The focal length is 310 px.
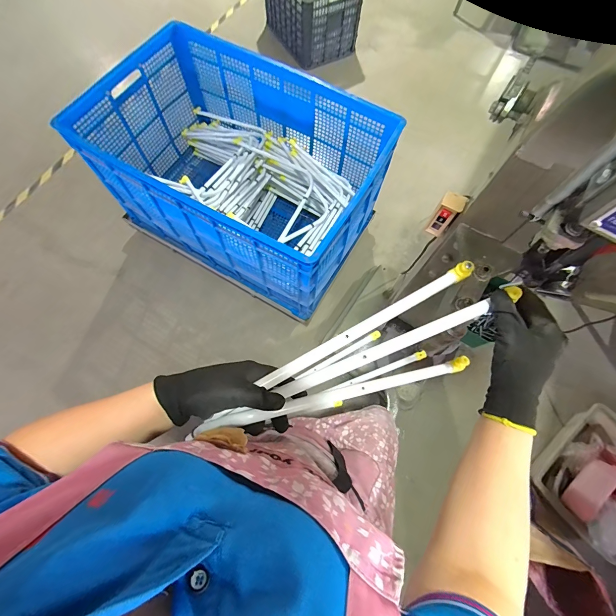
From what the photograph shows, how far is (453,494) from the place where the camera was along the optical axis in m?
0.332

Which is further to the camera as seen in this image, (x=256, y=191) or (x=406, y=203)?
(x=406, y=203)

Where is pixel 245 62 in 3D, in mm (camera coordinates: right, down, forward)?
(-249, -984, 1246)

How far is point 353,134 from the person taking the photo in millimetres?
1286

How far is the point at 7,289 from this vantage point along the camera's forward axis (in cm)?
158.0

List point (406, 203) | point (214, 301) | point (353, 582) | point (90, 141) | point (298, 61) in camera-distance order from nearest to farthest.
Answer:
point (353, 582) < point (90, 141) < point (214, 301) < point (406, 203) < point (298, 61)

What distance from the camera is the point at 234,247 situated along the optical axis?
1.107 metres

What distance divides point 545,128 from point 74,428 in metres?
0.713

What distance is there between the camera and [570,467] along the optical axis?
1.266m

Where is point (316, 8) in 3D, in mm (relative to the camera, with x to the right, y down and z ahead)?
(46, -1674, 1741)

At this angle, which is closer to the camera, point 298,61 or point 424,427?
point 424,427

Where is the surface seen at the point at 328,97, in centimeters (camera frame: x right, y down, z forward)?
(7.6, -79.5, 117.9)

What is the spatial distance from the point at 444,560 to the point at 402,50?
2554 millimetres

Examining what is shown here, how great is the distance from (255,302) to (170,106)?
0.966 m

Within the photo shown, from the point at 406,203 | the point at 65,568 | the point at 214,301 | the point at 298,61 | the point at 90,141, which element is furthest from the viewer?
the point at 298,61

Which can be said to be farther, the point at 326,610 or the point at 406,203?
the point at 406,203

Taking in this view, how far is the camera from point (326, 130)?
4.289 ft

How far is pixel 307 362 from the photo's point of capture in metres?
0.400

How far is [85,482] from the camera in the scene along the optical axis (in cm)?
20.9

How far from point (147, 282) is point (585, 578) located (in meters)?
2.039

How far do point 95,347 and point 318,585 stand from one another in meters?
1.623

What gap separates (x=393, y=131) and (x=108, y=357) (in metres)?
1.547

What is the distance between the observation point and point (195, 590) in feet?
0.575
